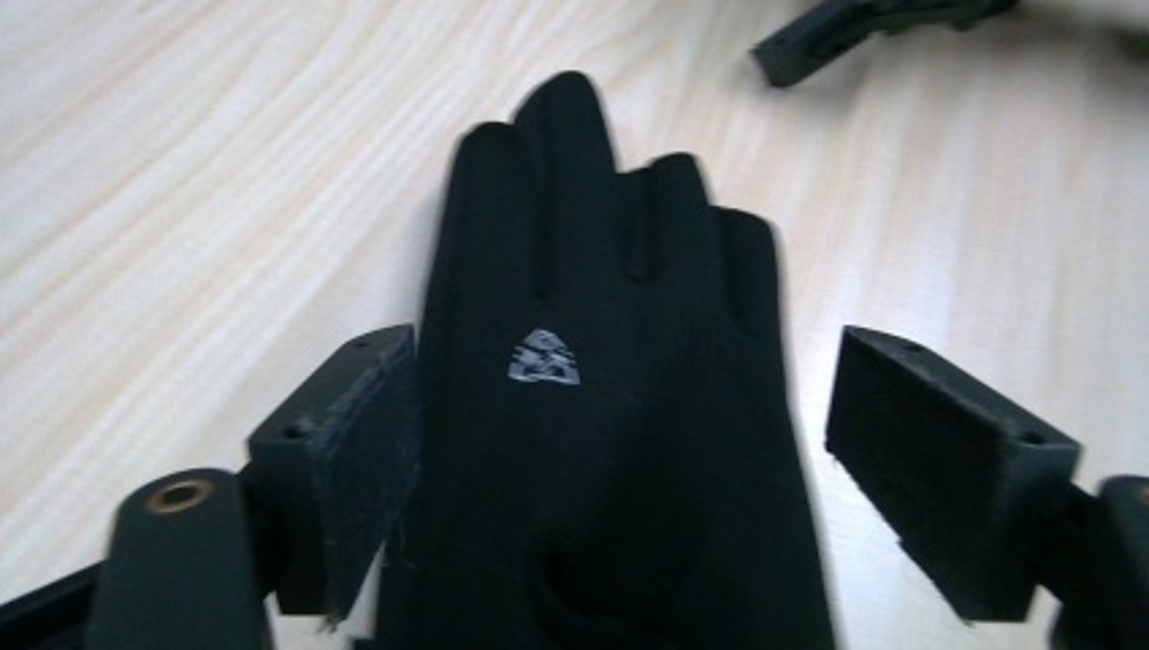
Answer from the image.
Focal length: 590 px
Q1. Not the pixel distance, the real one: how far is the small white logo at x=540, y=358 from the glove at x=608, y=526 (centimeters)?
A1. 4.1 centimeters

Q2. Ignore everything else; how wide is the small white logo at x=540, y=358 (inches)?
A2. 0.6 inches

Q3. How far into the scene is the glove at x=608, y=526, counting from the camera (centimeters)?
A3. 12.7 centimeters

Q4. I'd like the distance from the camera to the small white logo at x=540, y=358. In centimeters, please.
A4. 14.1 centimeters

